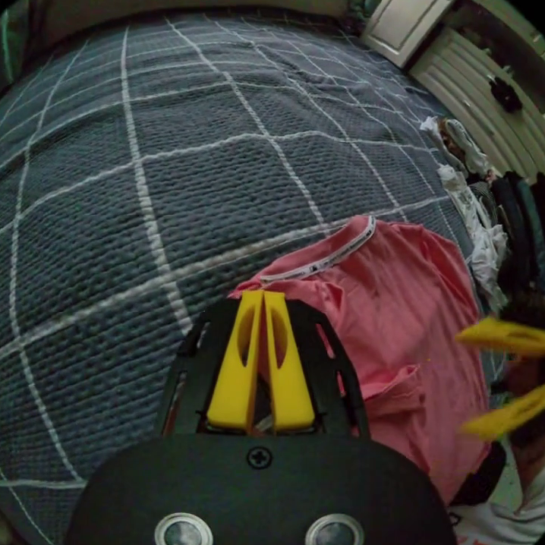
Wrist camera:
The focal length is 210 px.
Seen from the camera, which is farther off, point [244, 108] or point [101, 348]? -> I think point [244, 108].
